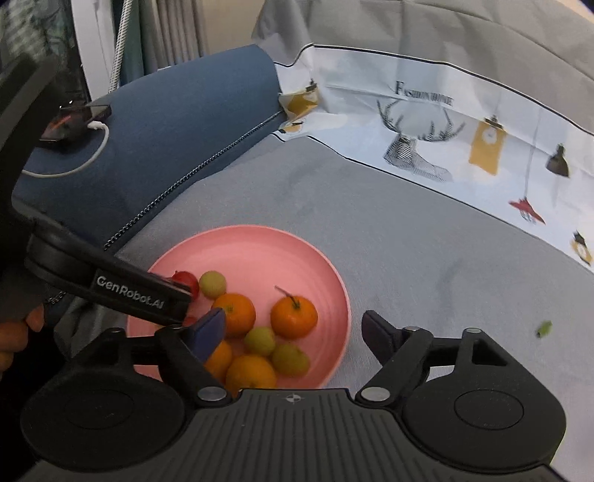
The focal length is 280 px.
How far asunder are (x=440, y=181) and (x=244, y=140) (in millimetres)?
328

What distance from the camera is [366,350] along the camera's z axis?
225mm

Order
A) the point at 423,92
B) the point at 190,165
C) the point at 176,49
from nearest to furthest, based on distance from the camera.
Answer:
the point at 190,165 → the point at 423,92 → the point at 176,49

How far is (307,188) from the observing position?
0.377 meters

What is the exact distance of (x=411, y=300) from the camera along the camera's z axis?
259 millimetres

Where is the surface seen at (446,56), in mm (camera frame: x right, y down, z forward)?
(284, -360, 372)

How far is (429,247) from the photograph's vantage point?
308 millimetres

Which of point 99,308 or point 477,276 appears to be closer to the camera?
point 99,308

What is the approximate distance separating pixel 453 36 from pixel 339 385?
586mm

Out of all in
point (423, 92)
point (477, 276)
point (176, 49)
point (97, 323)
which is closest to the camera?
point (97, 323)

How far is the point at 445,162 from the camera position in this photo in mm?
427

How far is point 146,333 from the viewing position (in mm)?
218

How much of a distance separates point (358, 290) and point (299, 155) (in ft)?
0.813

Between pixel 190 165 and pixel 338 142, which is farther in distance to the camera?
pixel 338 142

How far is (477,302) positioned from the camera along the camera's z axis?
0.252m

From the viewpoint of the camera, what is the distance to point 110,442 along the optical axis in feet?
0.112

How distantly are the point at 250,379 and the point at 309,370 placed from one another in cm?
4.9

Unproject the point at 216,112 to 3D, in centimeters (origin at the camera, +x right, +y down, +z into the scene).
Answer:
(-11.4, -19.6, 35.8)

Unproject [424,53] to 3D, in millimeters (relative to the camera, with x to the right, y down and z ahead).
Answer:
(246, -370, 389)

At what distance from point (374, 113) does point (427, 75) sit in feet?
0.467

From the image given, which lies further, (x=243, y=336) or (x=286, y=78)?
(x=286, y=78)

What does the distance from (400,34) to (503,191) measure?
0.350 meters

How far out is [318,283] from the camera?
10.09 inches
